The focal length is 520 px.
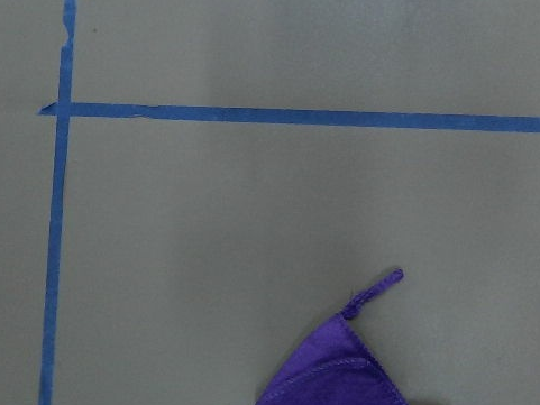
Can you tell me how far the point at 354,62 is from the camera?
341 millimetres

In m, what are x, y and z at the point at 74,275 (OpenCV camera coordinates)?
(-0.139, 0.052, 0.379)

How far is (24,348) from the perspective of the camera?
387mm

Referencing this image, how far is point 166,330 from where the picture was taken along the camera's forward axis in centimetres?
36.9

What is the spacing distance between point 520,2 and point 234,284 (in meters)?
0.265

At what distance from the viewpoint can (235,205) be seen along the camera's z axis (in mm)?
358

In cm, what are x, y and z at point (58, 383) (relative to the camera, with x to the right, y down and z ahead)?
(-15.0, 12.9, 38.3)

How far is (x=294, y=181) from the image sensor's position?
0.350 metres

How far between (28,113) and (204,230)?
6.14 inches

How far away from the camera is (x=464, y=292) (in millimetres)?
334

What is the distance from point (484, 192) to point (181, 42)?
0.229 metres

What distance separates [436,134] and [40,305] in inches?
11.90

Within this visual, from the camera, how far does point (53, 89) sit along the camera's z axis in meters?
0.377

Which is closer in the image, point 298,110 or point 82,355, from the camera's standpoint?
point 298,110

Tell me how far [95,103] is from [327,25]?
173 millimetres

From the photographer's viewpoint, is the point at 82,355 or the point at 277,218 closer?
the point at 277,218

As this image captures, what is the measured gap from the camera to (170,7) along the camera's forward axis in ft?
1.184

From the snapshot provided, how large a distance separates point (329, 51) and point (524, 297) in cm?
20.5

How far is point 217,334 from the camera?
36.4 cm

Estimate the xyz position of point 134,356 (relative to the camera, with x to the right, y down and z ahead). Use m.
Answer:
(-0.095, 0.107, 0.374)

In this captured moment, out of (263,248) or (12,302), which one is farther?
(12,302)
